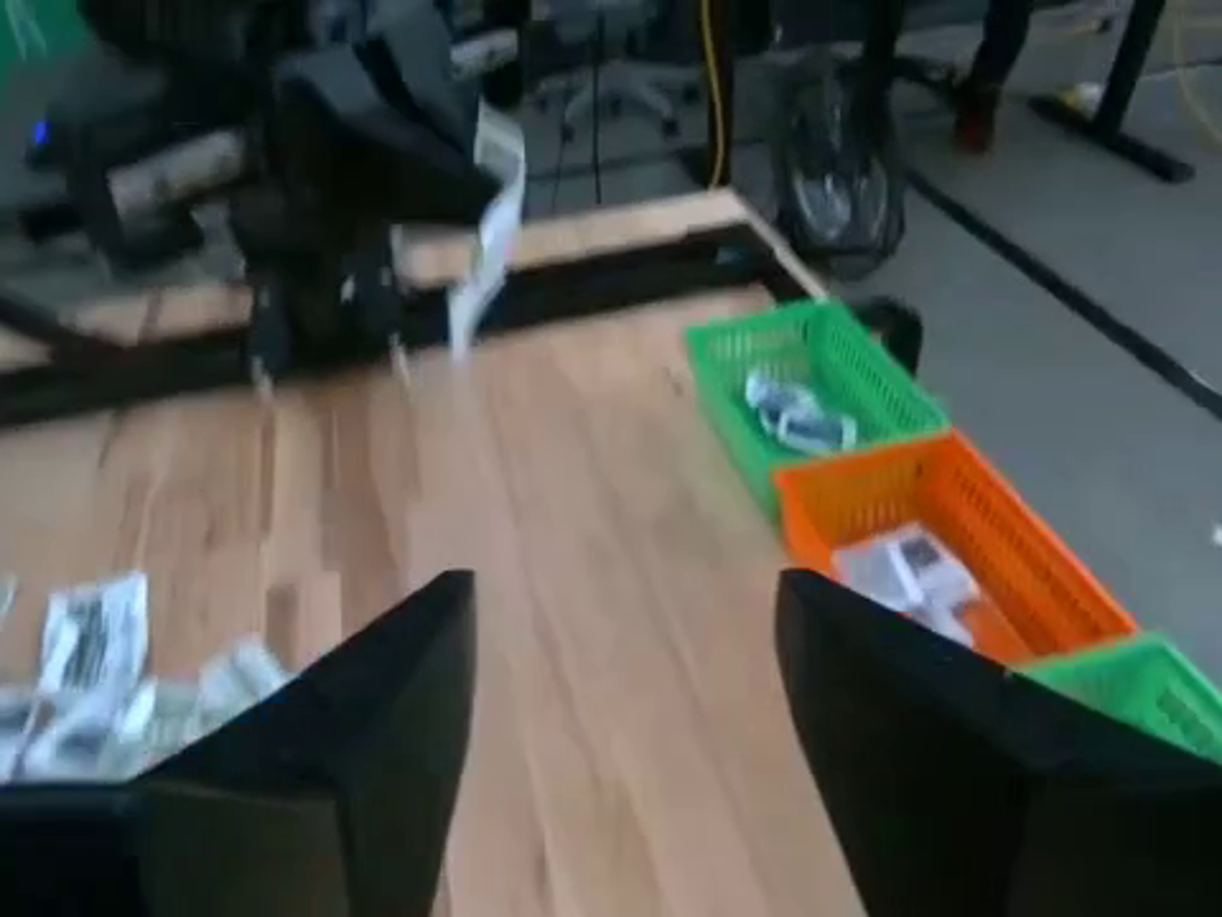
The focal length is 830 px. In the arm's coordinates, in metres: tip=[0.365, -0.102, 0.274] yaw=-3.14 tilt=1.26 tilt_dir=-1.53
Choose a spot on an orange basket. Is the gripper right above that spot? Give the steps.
Orange basket: pixel (927, 482)
Spot straight below the gripper: below the picture
Offset right in the picture ≈ 0.172 m
Offset up in the picture ≈ 0.291 m
Picture right, in the arm's axes = (cos(yaw), sin(yaw)) = (cos(-3.14), sin(-3.14)) = (-1.000, -0.002)
Picture up, in the arm's axes = (-sin(yaw), cos(yaw)) = (0.002, -1.000)
Move = offset right · picture right + offset up · picture up = 0.172 · (-1.000, -0.002) + 0.291 · (0.002, -1.000) = (-0.171, -0.291) m
New position = tip + move = (0.365, -0.102) + (-0.171, -0.291) = (0.194, -0.393) m
Distance to move = √((-0.171)² + (-0.291)²) = 0.338 m
Lined up (within 0.02 m)? 0.338 ≥ 0.02, so no
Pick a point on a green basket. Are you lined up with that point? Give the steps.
Green basket: pixel (1131, 678)
Spot straight below the gripper: below the picture
Offset right in the picture ≈ 0.211 m
Offset up in the picture ≈ 0.147 m
Picture right, in the arm's axes = (cos(yaw), sin(yaw)) = (cos(-3.14), sin(-3.14)) = (-1.000, -0.002)
Picture up, in the arm's axes = (-sin(yaw), cos(yaw)) = (0.002, -1.000)
Move = offset right · picture right + offset up · picture up = 0.211 · (-1.000, -0.002) + 0.147 · (0.002, -1.000) = (-0.211, -0.147) m
New position = tip + move = (0.365, -0.102) + (-0.211, -0.147) = (0.154, -0.249) m
Distance to move = √((-0.211)² + (-0.147)²) = 0.257 m
Lined up (within 0.02 m)? 0.257 ≥ 0.02, so no
